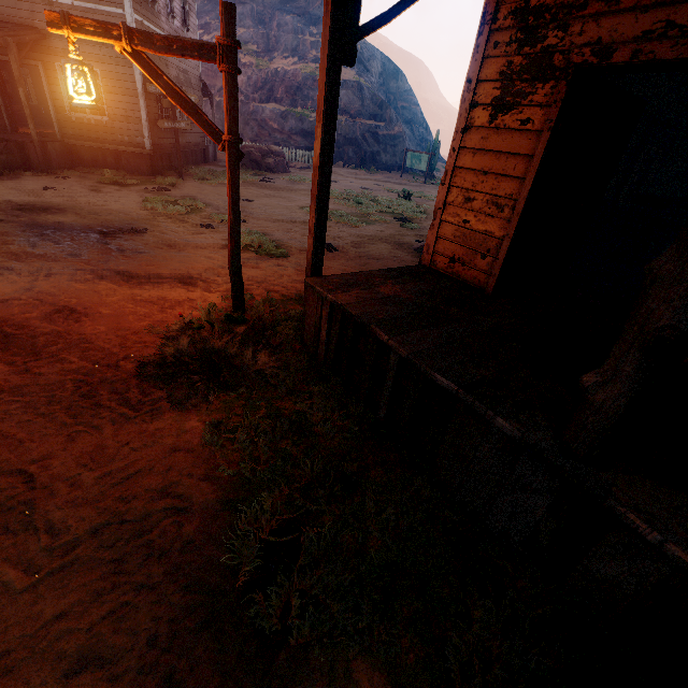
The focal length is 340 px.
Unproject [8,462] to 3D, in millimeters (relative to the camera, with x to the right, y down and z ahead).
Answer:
(-2560, 905, 2621)

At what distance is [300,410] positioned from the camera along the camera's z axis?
3.51 m

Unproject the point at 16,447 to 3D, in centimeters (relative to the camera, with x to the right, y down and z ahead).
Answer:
(-262, 83, 275)

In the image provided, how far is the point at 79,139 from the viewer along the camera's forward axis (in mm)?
13094

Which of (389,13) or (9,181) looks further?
(9,181)

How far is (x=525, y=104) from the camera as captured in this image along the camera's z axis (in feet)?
11.5

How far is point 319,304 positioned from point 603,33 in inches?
135

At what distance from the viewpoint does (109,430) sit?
299 cm

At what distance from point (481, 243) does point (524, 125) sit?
1.23m

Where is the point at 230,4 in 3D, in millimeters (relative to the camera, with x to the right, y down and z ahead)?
(-1089, -3256, 3303)

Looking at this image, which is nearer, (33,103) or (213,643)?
(213,643)

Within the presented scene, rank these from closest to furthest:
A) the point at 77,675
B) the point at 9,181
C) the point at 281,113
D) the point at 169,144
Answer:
the point at 77,675, the point at 9,181, the point at 169,144, the point at 281,113

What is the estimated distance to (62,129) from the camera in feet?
42.3

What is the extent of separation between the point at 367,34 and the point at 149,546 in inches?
176

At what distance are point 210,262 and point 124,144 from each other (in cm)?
1065

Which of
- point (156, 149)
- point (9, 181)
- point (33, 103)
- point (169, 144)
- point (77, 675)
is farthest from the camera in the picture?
point (33, 103)

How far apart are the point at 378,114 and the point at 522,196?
118 feet

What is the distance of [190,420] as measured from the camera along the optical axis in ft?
10.6

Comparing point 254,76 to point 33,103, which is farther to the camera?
point 254,76

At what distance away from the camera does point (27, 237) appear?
6.76 meters

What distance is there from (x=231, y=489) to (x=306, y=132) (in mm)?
31875

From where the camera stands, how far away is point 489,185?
156 inches

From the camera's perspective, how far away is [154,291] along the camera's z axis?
5.41 meters
